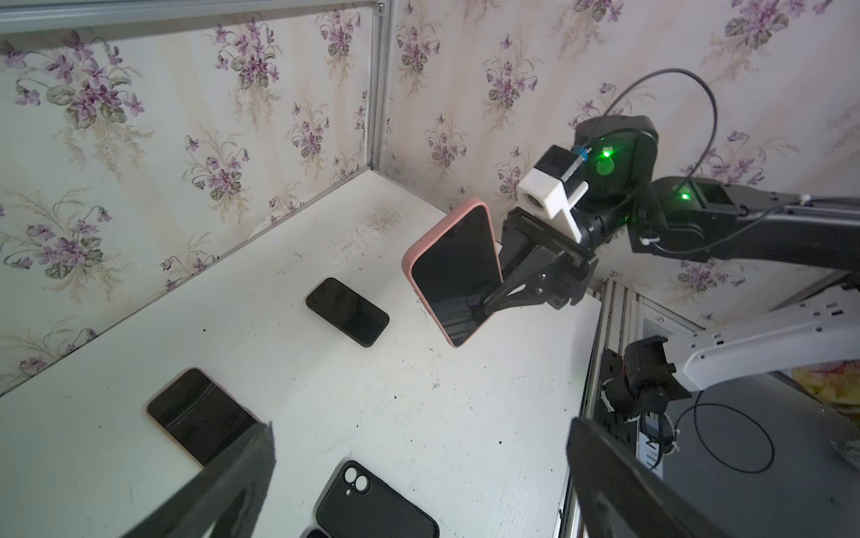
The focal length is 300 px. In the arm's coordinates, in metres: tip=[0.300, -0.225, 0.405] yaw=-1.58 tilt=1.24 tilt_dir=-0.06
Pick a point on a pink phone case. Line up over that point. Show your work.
Pink phone case: at (473, 202)
Spot straight below the gripper: below the image
Error right in the image: about 0.040 m
Error up in the image: about 0.146 m
Image right, in the arm's axes = (cos(yaw), sin(yaw)) = (cos(-1.58), sin(-1.58)) = (-0.009, -1.000)
Image up, in the arm's axes = (-sin(yaw), cos(yaw)) = (1.000, -0.009)
Move = error right * image right + error up * image up = 0.040 * (-0.009, -1.000) + 0.146 * (1.000, -0.009) = (0.146, -0.041) m
Goal = tip + move = (0.300, -0.225) + (0.146, -0.041) = (0.446, -0.266) m
Length of the move = sqrt(0.146^2 + (-0.041)^2) = 0.152 m
Lined up before moving (within 0.02 m)? 0.152 >= 0.02, so no
